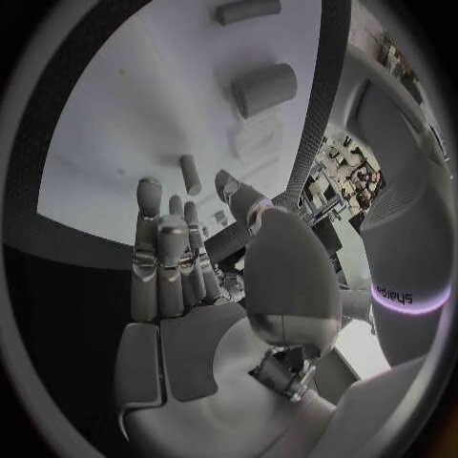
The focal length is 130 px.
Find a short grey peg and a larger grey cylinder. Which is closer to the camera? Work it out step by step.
Short grey peg: at (191, 175), depth ≈ 12.2 cm
Larger grey cylinder: at (264, 89), depth ≈ 8.5 cm
Comparison: 8.5 < 12.2
Closer to the camera: larger grey cylinder
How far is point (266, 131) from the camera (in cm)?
15.6
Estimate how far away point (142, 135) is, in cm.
9.1
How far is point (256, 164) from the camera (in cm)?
20.9
